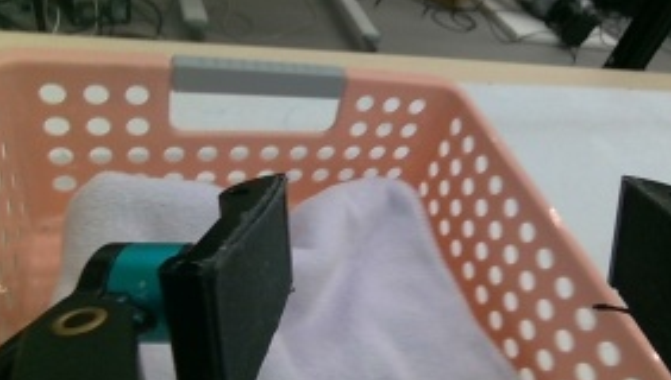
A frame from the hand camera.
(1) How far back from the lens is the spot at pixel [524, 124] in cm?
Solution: 43.3 centimetres
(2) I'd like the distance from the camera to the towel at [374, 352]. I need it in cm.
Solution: 23.5 centimetres
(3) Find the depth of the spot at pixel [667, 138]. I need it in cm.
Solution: 48.0 centimetres
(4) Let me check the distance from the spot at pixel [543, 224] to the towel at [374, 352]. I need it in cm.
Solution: 9.5 centimetres
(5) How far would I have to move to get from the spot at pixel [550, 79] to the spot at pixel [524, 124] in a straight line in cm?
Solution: 15.8 centimetres
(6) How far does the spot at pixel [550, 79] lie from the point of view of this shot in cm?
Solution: 55.3 centimetres
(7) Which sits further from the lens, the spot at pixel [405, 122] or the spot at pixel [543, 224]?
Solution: the spot at pixel [405, 122]
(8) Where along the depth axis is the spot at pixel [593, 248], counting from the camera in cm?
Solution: 33.3 centimetres
